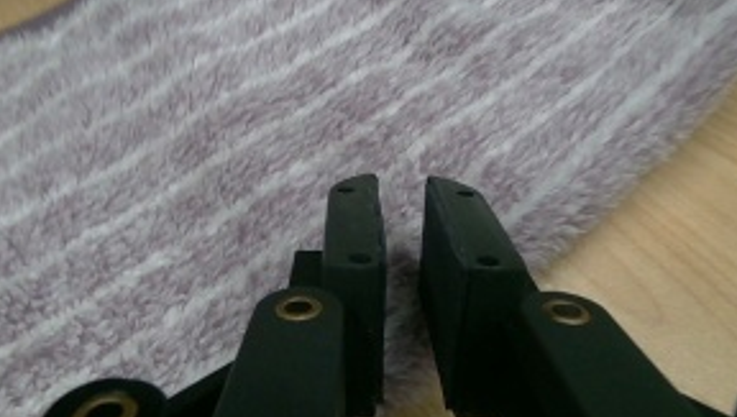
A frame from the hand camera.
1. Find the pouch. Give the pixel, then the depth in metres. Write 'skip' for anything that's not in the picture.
skip
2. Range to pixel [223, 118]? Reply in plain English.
Approximately 0.135 m.
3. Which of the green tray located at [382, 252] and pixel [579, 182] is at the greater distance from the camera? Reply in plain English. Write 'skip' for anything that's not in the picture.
skip
